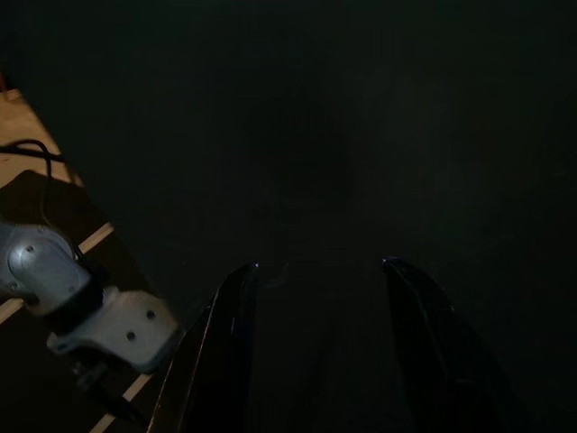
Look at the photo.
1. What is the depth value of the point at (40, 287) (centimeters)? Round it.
31 centimeters
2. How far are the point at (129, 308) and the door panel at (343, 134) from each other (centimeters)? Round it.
25 centimeters
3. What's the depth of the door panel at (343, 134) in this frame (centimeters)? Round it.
22 centimeters
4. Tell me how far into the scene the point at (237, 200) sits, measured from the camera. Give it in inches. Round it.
8 inches
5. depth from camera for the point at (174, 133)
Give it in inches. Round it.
9 inches
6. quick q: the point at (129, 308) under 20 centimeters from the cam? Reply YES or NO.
NO
